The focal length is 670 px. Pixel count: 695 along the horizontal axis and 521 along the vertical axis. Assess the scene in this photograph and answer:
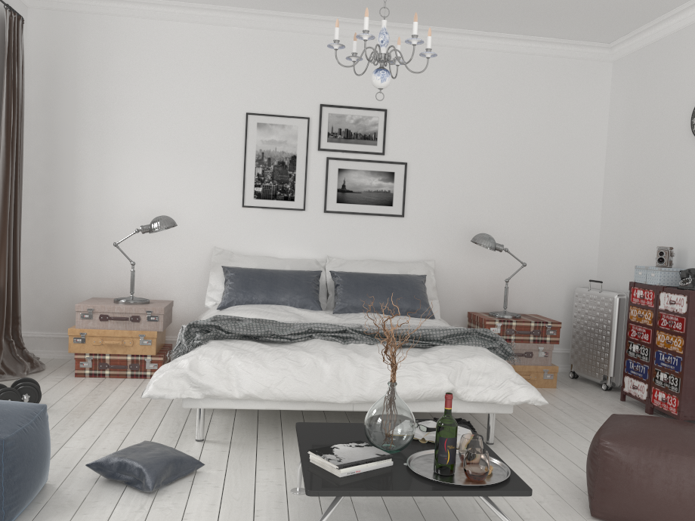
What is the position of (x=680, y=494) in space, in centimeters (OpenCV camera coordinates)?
(135, 95, 269)

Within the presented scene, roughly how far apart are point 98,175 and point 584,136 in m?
4.33

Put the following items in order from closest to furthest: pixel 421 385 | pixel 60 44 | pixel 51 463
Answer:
pixel 51 463 → pixel 421 385 → pixel 60 44

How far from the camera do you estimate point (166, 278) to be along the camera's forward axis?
5.78 m

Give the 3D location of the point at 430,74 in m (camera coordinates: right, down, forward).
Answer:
(0.74, -1.65, 5.98)

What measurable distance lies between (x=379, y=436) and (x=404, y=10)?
3981 millimetres

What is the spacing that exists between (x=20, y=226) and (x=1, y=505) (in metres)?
3.28

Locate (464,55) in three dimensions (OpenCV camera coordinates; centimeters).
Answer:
(105, -183, 600)

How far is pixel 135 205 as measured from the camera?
225 inches

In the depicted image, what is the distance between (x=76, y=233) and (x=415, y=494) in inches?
170

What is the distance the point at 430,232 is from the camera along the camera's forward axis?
19.8 ft

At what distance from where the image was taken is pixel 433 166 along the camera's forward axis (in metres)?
6.02

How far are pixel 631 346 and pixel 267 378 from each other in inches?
118

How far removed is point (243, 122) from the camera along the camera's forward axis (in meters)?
5.80

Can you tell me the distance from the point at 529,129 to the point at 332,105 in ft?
5.95

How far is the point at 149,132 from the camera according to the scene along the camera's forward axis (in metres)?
5.71

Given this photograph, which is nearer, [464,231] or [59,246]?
[59,246]

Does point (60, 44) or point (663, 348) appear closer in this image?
point (663, 348)

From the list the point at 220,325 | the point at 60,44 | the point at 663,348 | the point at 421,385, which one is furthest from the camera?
the point at 60,44

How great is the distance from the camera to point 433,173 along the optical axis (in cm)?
602

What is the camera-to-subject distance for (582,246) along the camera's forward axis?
6228mm

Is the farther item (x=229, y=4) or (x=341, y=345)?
(x=229, y=4)

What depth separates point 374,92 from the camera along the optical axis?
592 cm
